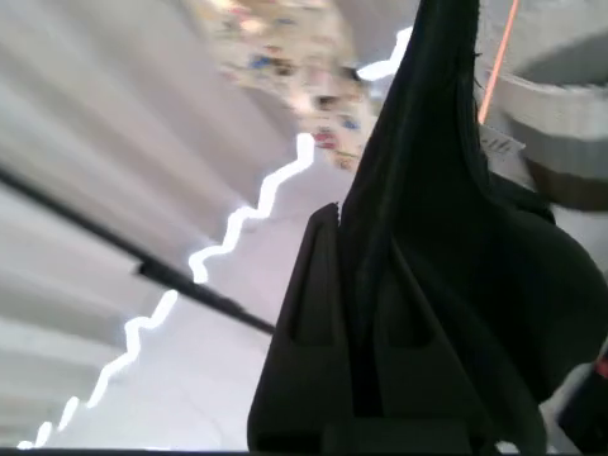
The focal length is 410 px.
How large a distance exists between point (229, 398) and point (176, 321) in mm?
321

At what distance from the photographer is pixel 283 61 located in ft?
1.993

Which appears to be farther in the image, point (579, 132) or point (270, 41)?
point (579, 132)

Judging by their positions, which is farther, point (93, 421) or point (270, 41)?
point (93, 421)

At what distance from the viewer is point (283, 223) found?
55.29 inches

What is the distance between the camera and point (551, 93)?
0.768 meters

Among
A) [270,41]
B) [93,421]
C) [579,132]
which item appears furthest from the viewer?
[93,421]

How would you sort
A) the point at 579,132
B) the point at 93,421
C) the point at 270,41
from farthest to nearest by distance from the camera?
the point at 93,421 → the point at 579,132 → the point at 270,41

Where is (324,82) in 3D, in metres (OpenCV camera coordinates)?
(0.031, -0.214, 0.608)

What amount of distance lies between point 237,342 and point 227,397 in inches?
6.27

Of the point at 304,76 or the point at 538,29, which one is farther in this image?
the point at 538,29

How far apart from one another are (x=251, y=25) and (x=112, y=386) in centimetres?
125.1

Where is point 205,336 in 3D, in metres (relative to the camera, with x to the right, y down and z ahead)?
(-0.314, 0.347, 1.325)

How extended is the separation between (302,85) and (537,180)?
76.2cm

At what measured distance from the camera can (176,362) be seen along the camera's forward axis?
4.319 feet

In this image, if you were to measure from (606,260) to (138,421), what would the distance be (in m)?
1.372

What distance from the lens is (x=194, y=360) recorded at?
51.14 inches

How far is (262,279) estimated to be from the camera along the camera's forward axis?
4.448 ft

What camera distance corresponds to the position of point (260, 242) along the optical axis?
1.405 meters

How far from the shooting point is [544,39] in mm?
941

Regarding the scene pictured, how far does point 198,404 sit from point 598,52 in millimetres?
1409

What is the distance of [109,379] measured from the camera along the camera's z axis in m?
1.334

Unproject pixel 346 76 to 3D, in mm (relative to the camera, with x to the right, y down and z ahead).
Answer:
(62, -219, 598)
